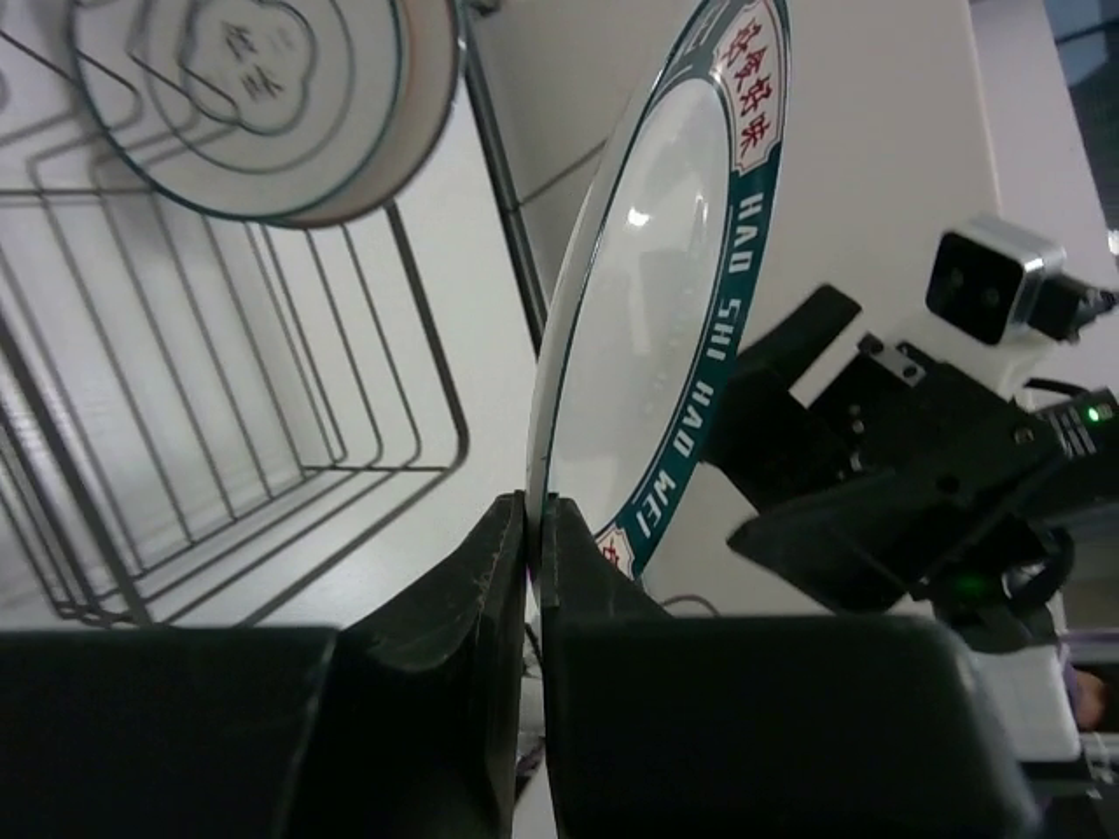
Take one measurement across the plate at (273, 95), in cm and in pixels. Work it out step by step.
Physical size ≈ 17.1 cm
Edge pixels: (91, 110), (396, 110)
Size in the image = 396 - 91 = 305 px
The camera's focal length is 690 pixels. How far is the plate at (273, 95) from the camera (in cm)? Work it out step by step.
Distance from the camera = focal length * physical size / size in the image = 690 * 17.1 / 305 = 38.7 cm
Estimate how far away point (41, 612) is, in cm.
31.6
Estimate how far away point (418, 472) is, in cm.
59.6
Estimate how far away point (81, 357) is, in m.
0.351
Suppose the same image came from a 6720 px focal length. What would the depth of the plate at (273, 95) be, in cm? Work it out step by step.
Distance from the camera = focal length * physical size / size in the image = 6720 * 17.1 / 305 = 376.8 cm
